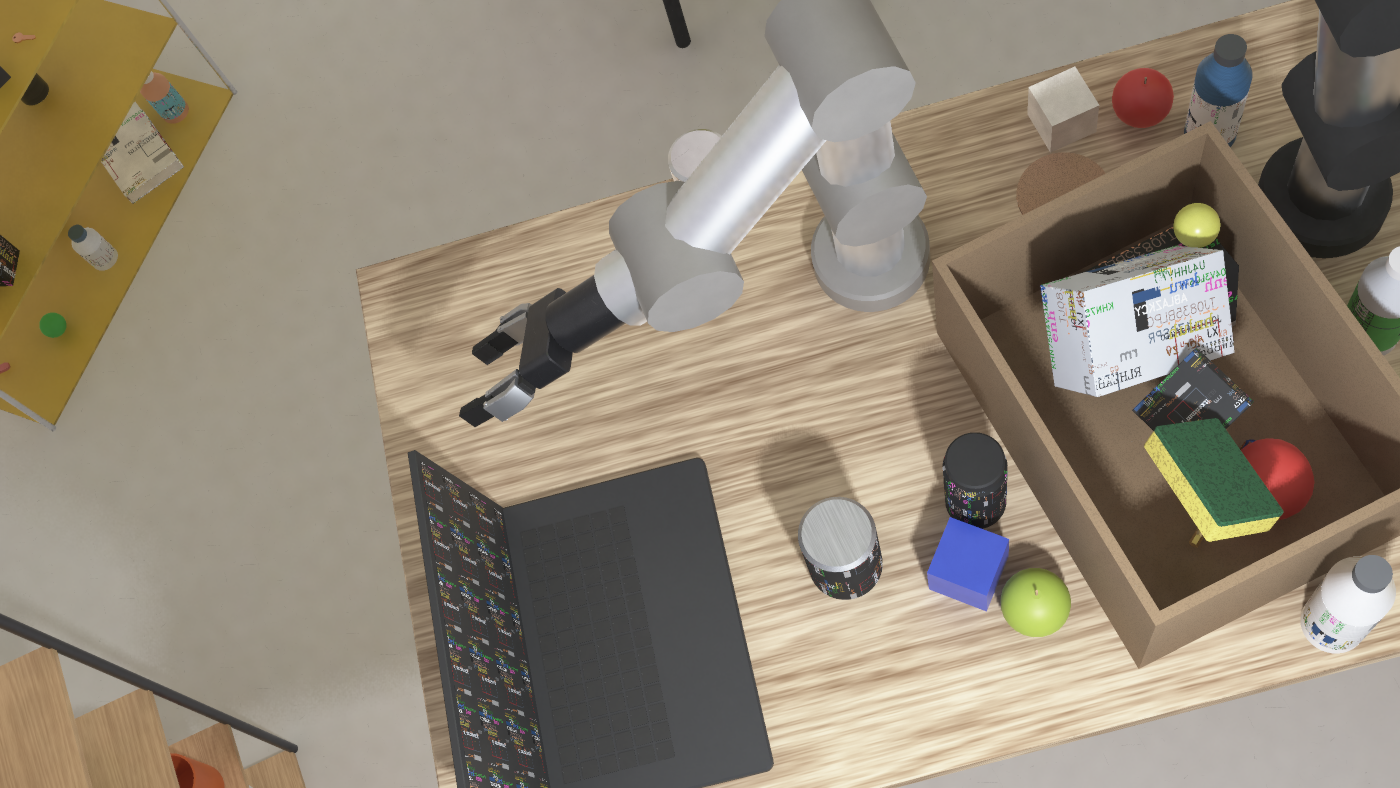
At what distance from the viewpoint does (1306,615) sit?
1.50 m

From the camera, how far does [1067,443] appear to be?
1.63m

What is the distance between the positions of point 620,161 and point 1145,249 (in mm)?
1467

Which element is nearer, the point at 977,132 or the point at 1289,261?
the point at 1289,261

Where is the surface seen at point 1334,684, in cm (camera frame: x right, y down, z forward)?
(92.9, 42.5, 237.0)

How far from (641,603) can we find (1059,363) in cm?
47.5

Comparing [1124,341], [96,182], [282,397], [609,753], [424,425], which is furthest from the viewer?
[96,182]

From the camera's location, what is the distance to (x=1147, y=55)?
178.1cm

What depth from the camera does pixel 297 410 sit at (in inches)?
111.07

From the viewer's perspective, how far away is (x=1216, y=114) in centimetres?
165.1

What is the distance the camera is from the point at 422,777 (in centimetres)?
254.1

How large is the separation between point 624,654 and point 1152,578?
0.52 m

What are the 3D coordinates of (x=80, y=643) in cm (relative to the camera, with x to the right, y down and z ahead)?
(-104.2, 42.0, 272.3)

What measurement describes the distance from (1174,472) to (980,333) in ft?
0.71

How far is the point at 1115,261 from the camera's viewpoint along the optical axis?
158.4 centimetres

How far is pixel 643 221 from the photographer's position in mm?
1471

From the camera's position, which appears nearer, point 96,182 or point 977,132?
point 977,132
